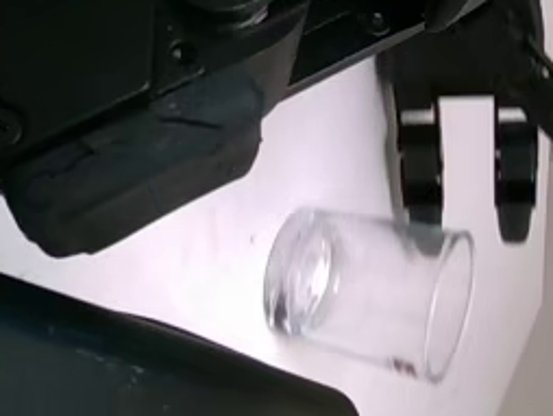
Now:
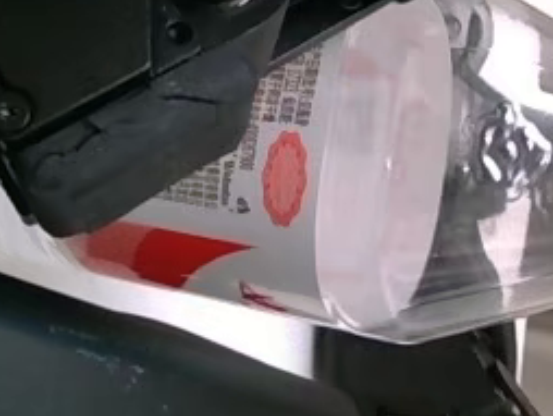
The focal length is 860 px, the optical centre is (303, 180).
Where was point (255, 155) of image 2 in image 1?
out of view
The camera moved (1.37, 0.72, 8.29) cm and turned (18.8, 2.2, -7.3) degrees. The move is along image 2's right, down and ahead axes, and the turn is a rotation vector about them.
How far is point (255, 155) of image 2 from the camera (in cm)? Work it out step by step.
In image 1: out of view, so can't triangulate
Estimated depth ≈ 11.0 cm
